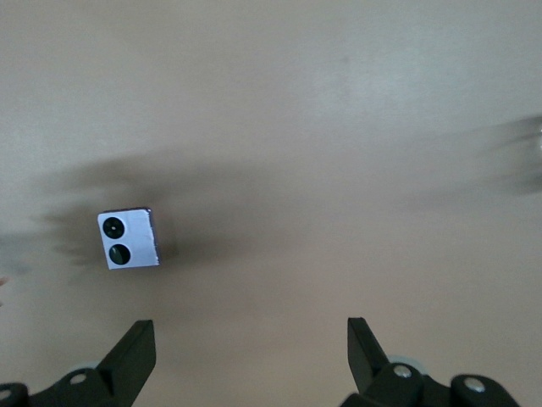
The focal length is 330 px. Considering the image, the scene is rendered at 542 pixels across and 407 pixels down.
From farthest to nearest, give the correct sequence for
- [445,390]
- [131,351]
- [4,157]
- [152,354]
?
[4,157] → [152,354] → [131,351] → [445,390]

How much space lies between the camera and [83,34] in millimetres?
421

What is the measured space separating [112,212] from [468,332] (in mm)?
551

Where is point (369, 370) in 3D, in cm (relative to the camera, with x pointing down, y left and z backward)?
(5.9, -3.4, -11.6)

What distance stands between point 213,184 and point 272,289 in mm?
176

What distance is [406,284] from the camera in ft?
1.563

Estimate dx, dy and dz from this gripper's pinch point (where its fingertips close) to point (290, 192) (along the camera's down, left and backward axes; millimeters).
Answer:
(-77, -35, -291)

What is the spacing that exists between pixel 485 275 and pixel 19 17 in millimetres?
722

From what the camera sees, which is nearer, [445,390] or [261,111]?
[445,390]

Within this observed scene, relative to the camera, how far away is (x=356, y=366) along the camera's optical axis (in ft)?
0.432

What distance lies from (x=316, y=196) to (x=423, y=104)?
0.182m

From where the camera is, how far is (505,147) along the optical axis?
0.430 meters

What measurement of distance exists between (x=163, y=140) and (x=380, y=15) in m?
0.321

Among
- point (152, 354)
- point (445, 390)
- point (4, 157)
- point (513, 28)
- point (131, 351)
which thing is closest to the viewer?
point (445, 390)

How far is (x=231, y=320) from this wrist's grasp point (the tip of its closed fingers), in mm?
360

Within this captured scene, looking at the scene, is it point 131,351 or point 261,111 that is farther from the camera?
point 261,111

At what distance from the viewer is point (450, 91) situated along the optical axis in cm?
41.8

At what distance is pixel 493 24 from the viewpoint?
40.0 cm

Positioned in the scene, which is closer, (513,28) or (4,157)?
(513,28)

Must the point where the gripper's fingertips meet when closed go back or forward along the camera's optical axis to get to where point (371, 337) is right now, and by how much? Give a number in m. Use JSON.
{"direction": "back", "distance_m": 0.037}

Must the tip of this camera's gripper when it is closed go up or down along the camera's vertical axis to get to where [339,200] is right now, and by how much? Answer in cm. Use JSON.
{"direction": "up", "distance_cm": 6.6}

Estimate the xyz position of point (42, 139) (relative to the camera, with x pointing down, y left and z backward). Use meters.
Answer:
(-0.091, 0.321, -0.452)

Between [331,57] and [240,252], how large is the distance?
0.290 meters

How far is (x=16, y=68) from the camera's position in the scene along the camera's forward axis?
17.06 inches

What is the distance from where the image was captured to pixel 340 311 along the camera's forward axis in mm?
490

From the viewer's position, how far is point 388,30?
40.6 centimetres

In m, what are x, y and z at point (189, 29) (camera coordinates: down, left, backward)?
(-0.224, 0.107, -0.415)
